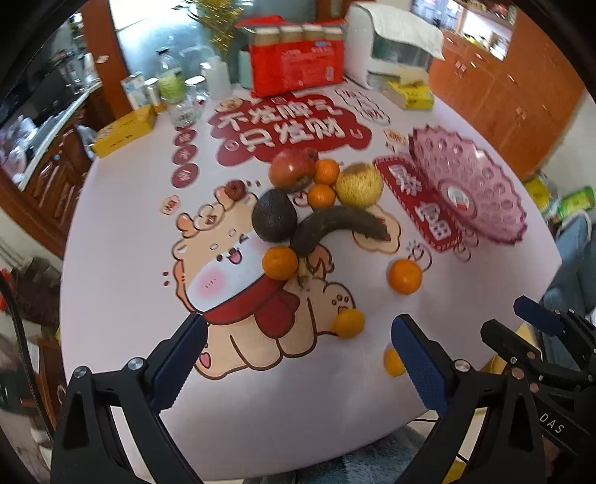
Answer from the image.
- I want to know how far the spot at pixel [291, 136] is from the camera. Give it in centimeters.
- 40.4 centimeters
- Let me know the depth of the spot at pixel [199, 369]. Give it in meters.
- 0.225 meters
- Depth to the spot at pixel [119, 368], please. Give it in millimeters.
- 212 millimeters
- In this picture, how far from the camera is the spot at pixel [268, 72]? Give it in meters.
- 0.416 meters
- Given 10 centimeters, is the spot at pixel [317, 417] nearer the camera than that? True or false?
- false
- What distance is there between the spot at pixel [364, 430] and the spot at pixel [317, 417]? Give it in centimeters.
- 5.9 centimeters
